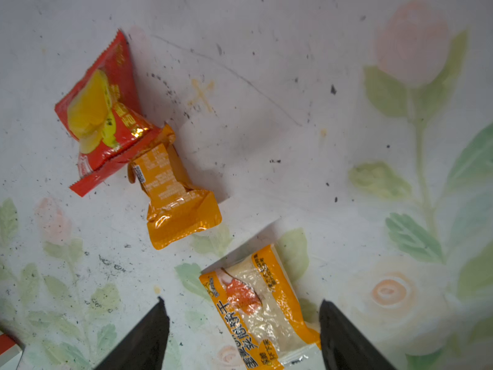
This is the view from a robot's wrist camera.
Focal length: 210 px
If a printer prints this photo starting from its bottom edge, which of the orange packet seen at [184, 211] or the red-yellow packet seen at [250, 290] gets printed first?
The red-yellow packet
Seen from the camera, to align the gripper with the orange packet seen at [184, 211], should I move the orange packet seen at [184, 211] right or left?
Right
